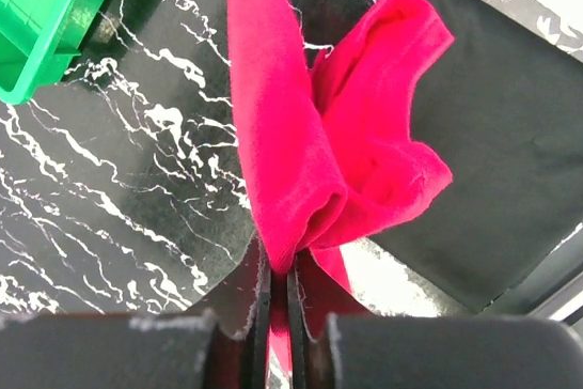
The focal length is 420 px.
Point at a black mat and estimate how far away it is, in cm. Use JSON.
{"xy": [520, 156], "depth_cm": 32.1}
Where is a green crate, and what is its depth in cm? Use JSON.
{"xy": [18, 34], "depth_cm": 41.6}
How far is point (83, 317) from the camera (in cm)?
3.4
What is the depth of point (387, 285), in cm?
40.3
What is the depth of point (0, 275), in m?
0.530
